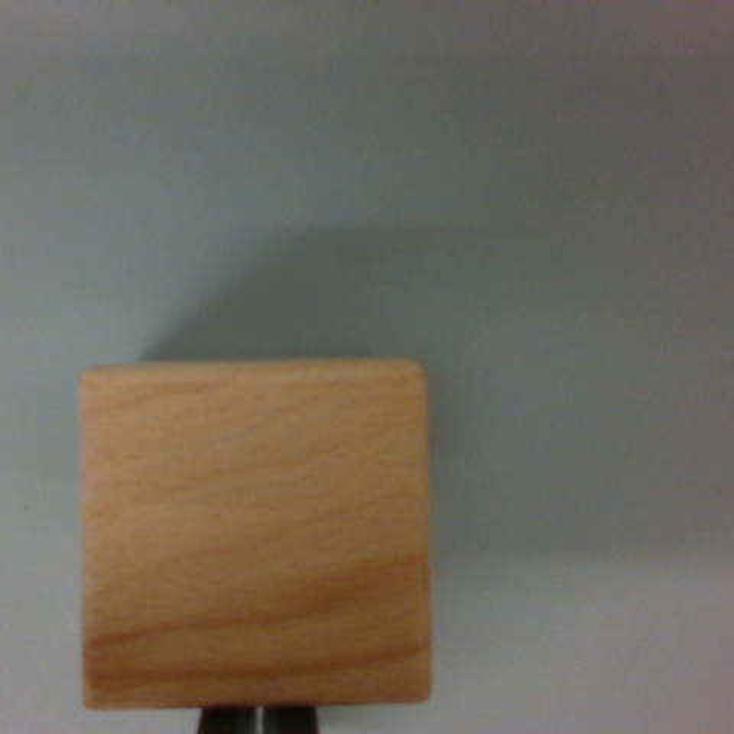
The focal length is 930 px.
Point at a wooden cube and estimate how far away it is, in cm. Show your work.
Position in the image: (259, 516)
Endpoints: (82, 536), (428, 531)
Span in pixels = sqrt((428 - 82)^2 + (536 - 531)^2) = 346 px
Physical span: about 4.3 cm
Distance = focal length * physical span / span in pixels = 930 * 4.3 / 346 = 11.6 cm
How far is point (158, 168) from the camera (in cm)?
15.5
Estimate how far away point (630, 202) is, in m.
0.16
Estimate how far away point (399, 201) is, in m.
0.16
